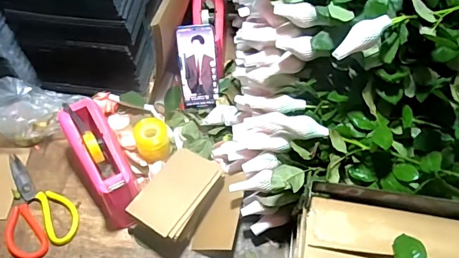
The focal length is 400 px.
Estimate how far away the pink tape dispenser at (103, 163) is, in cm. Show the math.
Edge pixels: (72, 103), (131, 225)
Actual span parallel to the image plane ≈ 22.2 cm
Apparent span = √((131 − 72)² + (225 − 103)²) = 136 px
Distance from the camera = focal length × actual span ÷ apparent span = 400 × 22.2 ÷ 136 = 65.3 cm
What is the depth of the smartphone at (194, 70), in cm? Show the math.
Edge pixels: (194, 24), (201, 107)
Actual span parallel to the image plane ≈ 16.0 cm
Apparent span = √((201 − 194)² + (107 − 24)²) = 83 px
Distance from the camera = focal length × actual span ÷ apparent span = 400 × 16.0 ÷ 83 = 77.1 cm
